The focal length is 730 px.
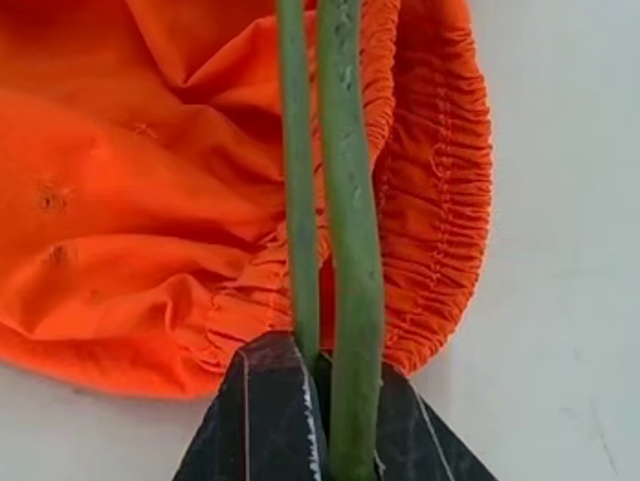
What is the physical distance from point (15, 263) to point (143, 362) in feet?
0.091

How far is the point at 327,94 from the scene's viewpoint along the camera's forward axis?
0.070 meters

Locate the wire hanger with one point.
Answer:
(345, 210)

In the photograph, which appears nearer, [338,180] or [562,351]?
[338,180]

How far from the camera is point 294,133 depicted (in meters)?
0.093

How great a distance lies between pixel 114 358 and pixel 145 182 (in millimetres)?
31

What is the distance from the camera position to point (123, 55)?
147mm

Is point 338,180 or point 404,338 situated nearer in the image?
point 338,180

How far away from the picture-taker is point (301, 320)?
8.6cm

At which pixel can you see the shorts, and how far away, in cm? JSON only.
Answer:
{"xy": [30, 134], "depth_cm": 12.4}

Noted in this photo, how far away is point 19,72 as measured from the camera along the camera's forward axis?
14.5cm

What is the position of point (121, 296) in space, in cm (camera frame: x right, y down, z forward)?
(-3.2, 0.9, 11.4)

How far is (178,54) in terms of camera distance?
145 mm

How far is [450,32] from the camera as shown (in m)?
0.121

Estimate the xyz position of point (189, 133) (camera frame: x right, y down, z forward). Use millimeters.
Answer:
(-24, -20, 135)

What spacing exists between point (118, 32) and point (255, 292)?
0.230 feet

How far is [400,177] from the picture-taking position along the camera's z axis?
0.395ft
